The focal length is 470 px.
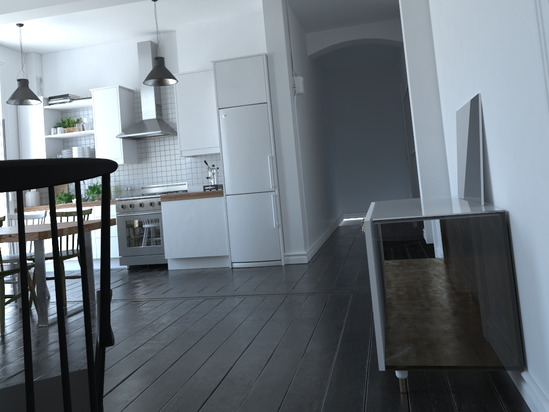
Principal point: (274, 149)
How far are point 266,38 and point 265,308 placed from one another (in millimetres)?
3106

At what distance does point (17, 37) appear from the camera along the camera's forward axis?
6185mm

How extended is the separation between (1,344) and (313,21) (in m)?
5.21

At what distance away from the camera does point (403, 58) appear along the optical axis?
7104mm

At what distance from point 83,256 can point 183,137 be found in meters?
5.00

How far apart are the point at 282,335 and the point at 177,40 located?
455cm

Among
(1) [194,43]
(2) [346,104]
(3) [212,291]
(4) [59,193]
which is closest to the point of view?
(3) [212,291]

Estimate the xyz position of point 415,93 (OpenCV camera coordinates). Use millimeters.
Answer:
(1070, -429, 3577)

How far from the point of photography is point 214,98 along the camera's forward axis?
578 centimetres

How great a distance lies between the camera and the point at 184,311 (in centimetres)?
360

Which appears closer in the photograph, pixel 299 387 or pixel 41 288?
pixel 299 387

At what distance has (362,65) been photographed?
9.59 meters

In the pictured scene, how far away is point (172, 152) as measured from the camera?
21.1ft

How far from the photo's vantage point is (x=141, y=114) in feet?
21.6

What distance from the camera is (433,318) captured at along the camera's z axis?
735 centimetres

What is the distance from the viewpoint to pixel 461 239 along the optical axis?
7368 mm

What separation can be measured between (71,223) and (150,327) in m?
1.51

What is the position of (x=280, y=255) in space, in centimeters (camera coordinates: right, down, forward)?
(6, 116, 518)

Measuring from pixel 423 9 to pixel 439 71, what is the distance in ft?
1.81

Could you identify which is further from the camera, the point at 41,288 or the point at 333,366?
the point at 41,288

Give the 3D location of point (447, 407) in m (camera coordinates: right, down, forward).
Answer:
(0.67, 0.99, 1.82)

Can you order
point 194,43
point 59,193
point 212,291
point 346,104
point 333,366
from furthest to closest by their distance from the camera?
point 346,104 > point 59,193 > point 194,43 > point 212,291 > point 333,366

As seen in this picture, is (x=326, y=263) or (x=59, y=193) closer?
(x=326, y=263)
